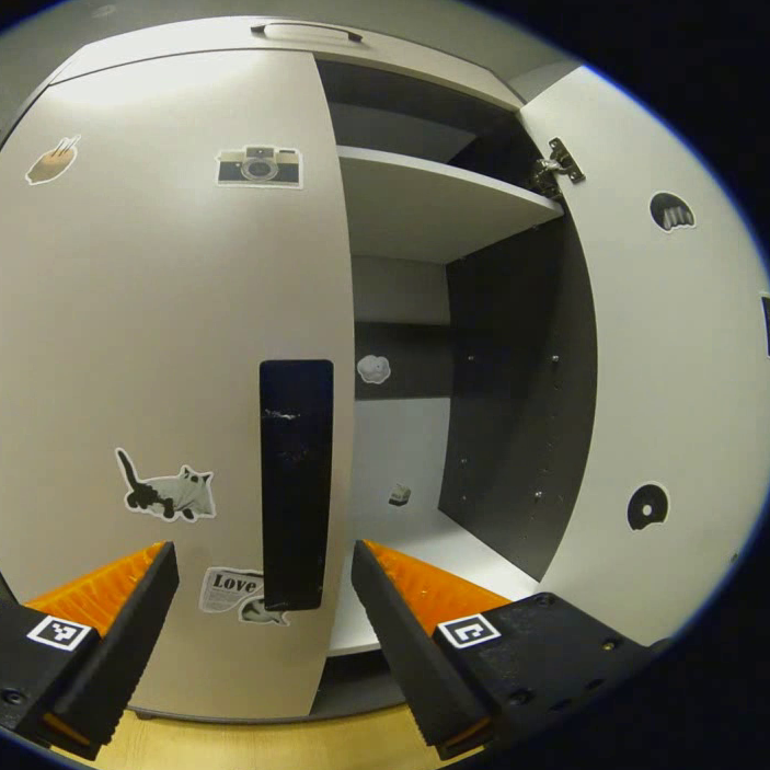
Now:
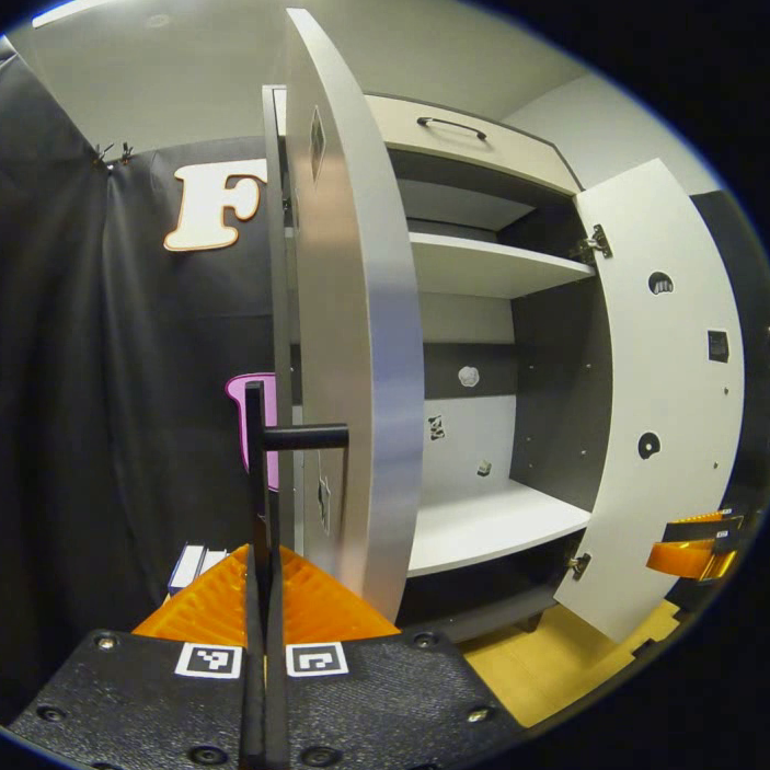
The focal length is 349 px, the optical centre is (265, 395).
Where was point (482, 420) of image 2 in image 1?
[401, 430]
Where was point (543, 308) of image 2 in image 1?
[487, 271]
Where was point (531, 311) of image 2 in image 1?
[471, 276]
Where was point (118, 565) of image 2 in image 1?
out of view
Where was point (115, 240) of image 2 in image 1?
out of view
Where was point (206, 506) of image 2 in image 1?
hidden
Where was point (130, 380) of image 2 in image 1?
out of view
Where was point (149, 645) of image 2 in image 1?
on the gripper
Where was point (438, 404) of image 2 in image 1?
hidden
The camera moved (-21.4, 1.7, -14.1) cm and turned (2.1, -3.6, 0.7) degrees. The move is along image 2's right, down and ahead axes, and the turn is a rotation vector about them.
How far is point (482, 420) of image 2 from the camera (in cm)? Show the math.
Same point in image 1: (401, 430)
Lens distortion: too large to triangulate
Depth by eye ≈ 60.0 cm
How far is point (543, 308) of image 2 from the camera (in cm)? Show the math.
Same point in image 1: (487, 271)
Lens distortion: too large to triangulate
Depth by eye ≈ 47.0 cm
